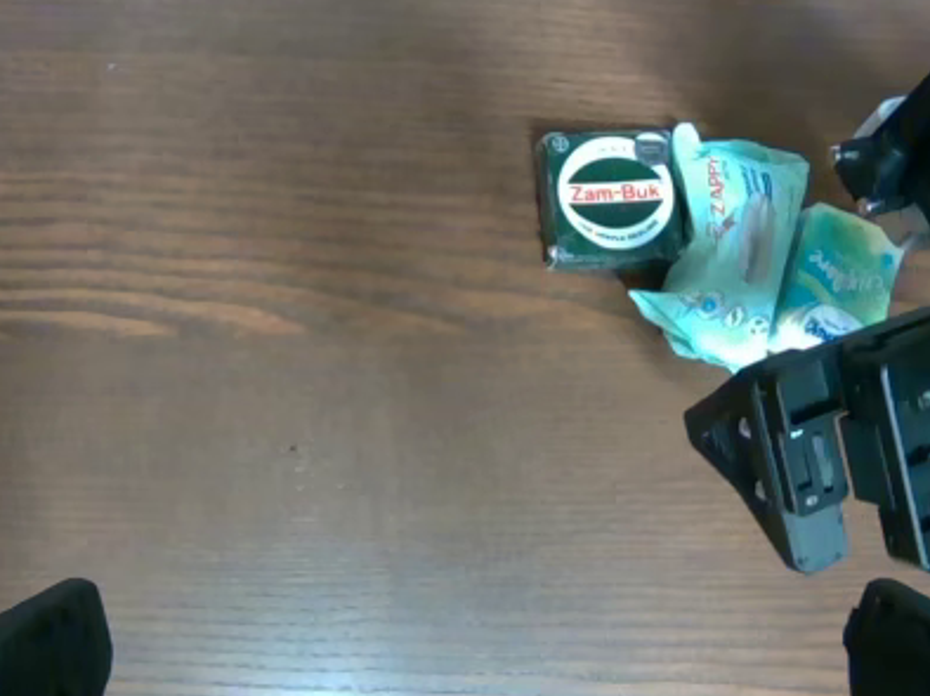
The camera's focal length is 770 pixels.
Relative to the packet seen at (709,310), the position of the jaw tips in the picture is lower.
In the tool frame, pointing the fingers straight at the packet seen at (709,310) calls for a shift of 108 mm right and 61 mm down.
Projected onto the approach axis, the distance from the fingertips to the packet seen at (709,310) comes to 250 mm.
